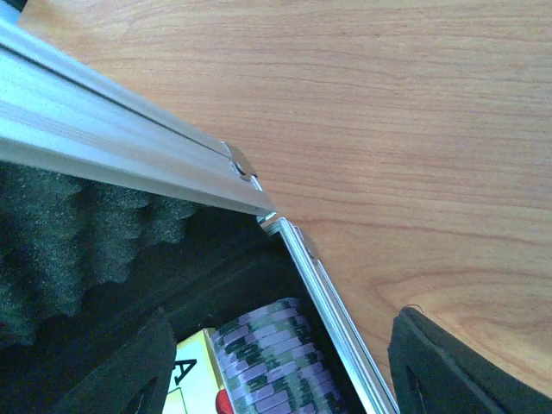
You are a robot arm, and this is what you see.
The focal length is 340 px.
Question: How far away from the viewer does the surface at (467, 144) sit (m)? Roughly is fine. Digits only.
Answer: 0.14

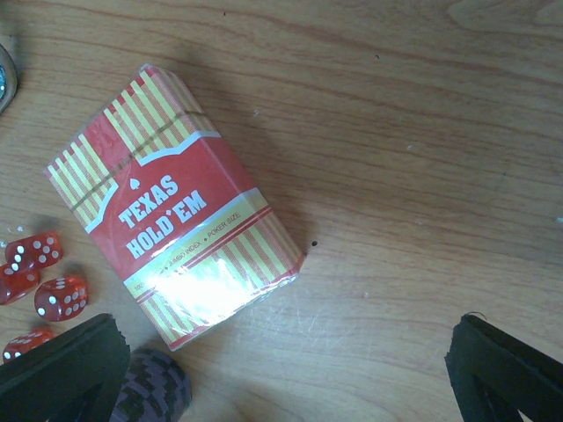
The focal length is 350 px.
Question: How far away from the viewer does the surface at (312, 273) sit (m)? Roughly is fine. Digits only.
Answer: 0.14

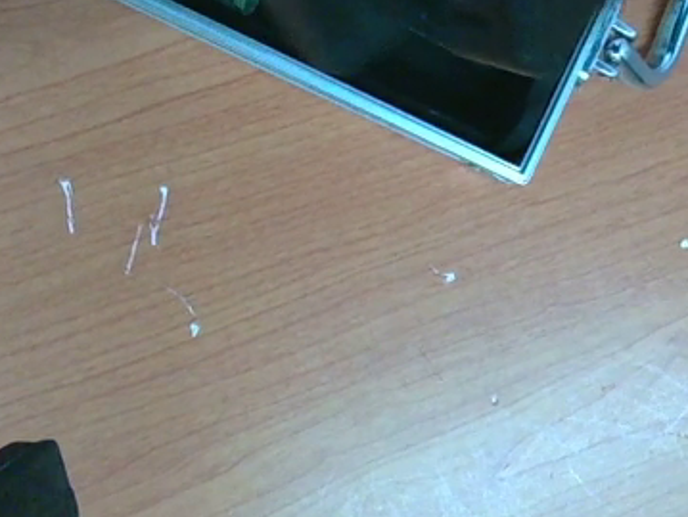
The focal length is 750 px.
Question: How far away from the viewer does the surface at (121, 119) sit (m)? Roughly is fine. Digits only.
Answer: 0.26

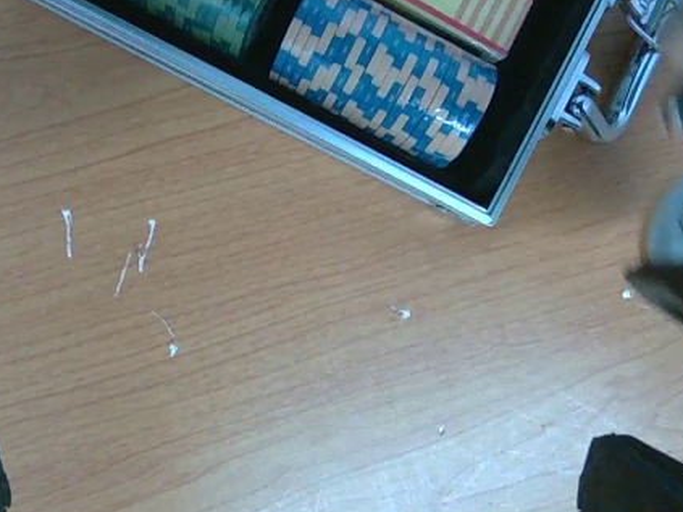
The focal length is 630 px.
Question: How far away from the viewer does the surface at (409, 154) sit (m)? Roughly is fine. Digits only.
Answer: 0.23

